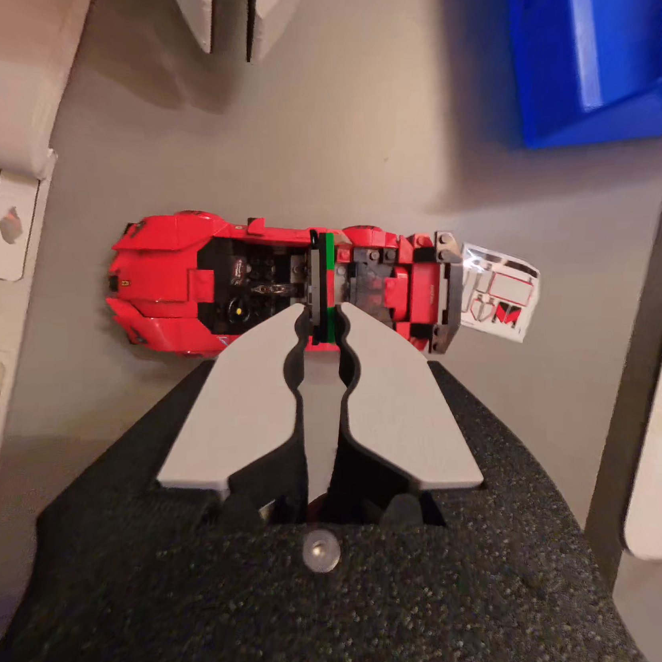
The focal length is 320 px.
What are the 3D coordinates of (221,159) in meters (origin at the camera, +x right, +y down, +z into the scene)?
(-0.061, -0.095, 0.177)

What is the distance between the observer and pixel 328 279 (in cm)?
14.3

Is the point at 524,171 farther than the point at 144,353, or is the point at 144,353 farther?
the point at 524,171

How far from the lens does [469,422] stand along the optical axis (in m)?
0.077

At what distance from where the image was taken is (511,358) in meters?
0.233

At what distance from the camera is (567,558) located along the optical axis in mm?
54

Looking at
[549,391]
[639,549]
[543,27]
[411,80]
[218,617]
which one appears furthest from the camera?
[639,549]

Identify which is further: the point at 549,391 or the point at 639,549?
the point at 639,549

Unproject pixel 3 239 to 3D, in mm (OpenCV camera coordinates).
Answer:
(-161, -45, 156)

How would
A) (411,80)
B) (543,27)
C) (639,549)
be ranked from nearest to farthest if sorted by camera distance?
(543,27)
(411,80)
(639,549)

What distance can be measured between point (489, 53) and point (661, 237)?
0.195 m

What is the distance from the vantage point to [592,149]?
23.3 cm

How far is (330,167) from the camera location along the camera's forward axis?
191mm

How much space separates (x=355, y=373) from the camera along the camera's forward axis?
0.093 metres

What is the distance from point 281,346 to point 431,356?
14.6cm

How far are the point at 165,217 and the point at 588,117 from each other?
208 millimetres

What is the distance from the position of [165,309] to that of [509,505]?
6.09 inches

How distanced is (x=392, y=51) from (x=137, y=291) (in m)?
0.203

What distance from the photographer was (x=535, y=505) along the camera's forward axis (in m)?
0.061

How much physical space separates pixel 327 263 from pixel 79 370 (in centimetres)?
14.4

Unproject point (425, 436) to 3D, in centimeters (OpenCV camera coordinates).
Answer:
(2.1, 2.4, 7.4)

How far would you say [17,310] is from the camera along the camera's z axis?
16.0 cm

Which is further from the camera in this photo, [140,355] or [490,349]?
[490,349]
